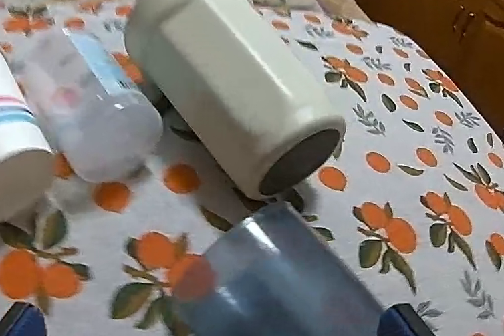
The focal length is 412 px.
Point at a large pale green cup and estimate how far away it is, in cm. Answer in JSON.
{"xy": [237, 81], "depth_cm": 20.4}
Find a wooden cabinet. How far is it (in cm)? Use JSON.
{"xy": [449, 8], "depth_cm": 130.4}
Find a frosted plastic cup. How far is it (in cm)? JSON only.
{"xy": [96, 107], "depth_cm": 19.6}
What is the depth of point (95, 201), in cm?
21.9
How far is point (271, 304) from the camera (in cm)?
13.3
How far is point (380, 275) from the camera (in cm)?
22.4
